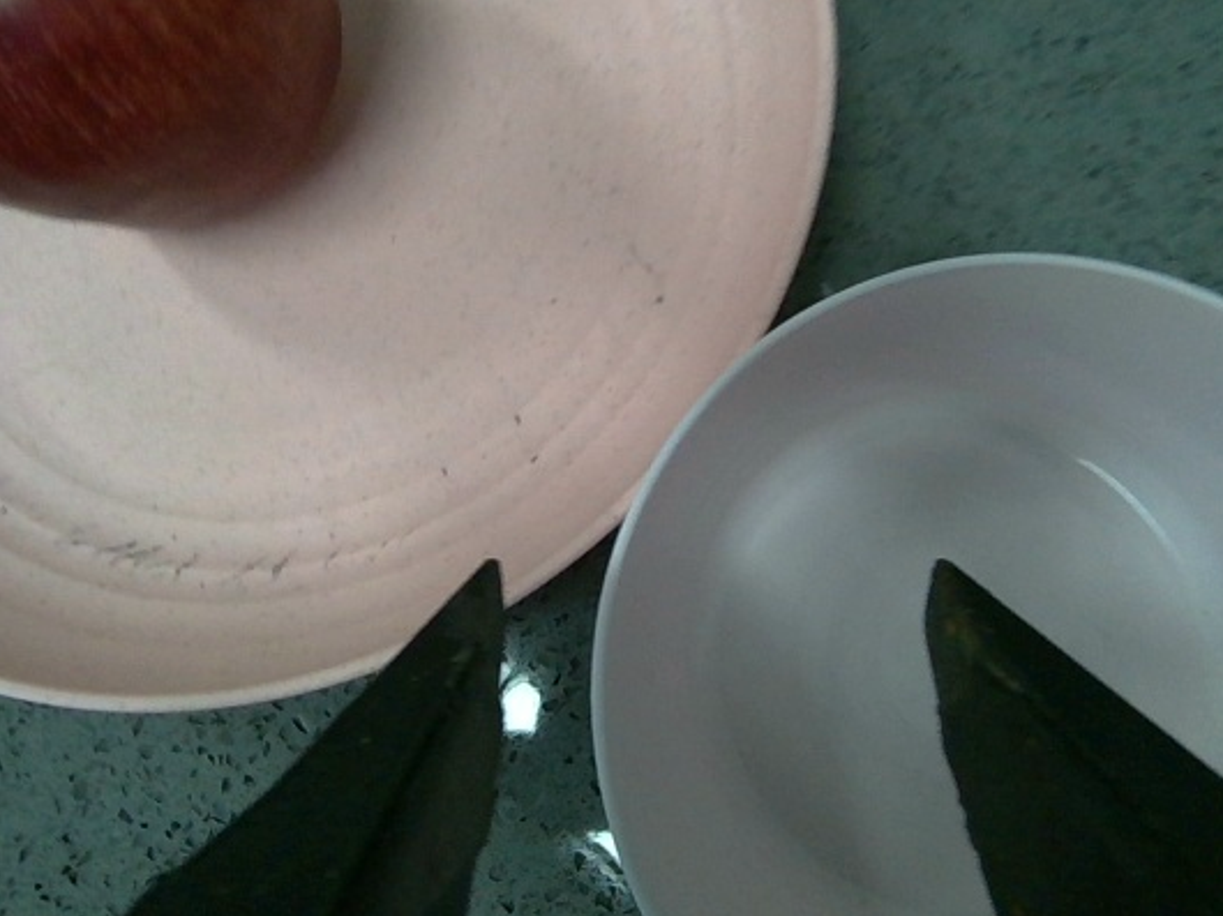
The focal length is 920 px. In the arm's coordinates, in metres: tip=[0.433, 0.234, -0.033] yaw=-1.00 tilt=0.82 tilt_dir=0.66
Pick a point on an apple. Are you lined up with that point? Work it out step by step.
Apple: at (93, 21)
Going straight down, the gripper lands at: (701, 610)
Gap right in the picture ≈ -0.080 m
Gap up in the picture ≈ 0.073 m
Picture right, in the arm's axes = (cos(yaw), sin(yaw)) = (cos(-1.00), sin(-1.00)) = (0.540, -0.841)
Picture up, in the arm's axes = (-sin(yaw), cos(yaw)) = (0.841, 0.540)
Move = gap right × picture right + gap up × picture up = -0.080 × (0.540, -0.841) + 0.073 × (0.841, 0.540) = (0.018, 0.107) m
New position = tip + move = (0.433, 0.234) + (0.018, 0.107) = (0.451, 0.341) m
Distance to move = √(0.018² + 0.107²) = 0.109 m
Lined up (within 0.02 m)? 0.109 ≥ 0.02, so no
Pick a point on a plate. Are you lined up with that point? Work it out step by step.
Plate: at (462, 275)
Going straight down, the gripper lands at: (701, 610)
Gap right in the picture ≈ -0.046 m
Gap up in the picture ≈ 0.064 m
Picture right, in the arm's axes = (cos(yaw), sin(yaw)) = (cos(-1.00), sin(-1.00)) = (0.540, -0.841)
Picture up, in the arm's axes = (-sin(yaw), cos(yaw)) = (0.841, 0.540)
Move = gap right × picture right + gap up × picture up = -0.046 × (0.540, -0.841) + 0.064 × (0.841, 0.540) = (0.029, 0.073) m
New position = tip + move = (0.433, 0.234) + (0.029, 0.073) = (0.462, 0.307) m
Distance to move = √(0.029² + 0.073²) = 0.079 m
Lined up (within 0.02 m)? 0.079 ≥ 0.02, so no
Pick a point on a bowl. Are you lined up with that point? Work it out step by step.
Bowl: at (924, 483)
Going straight down, the gripper lands at: (701, 610)
Gap right in the picture ≈ 0.041 m
Gap up in the picture ≈ 0.023 m
Picture right, in the arm's axes = (cos(yaw), sin(yaw)) = (cos(-1.00), sin(-1.00)) = (0.540, -0.841)
Picture up, in the arm's axes = (-sin(yaw), cos(yaw)) = (0.841, 0.540)
Move = gap right × picture right + gap up × picture up = 0.041 × (0.540, -0.841) + 0.023 × (0.841, 0.540) = (0.041, -0.022) m
New position = tip + move = (0.433, 0.234) + (0.041, -0.022) = (0.474, 0.212) m
Distance to move = √(0.041² + (-0.022)²) = 0.047 m
Lined up (within 0.02 m)? 0.047 ≥ 0.02, so no
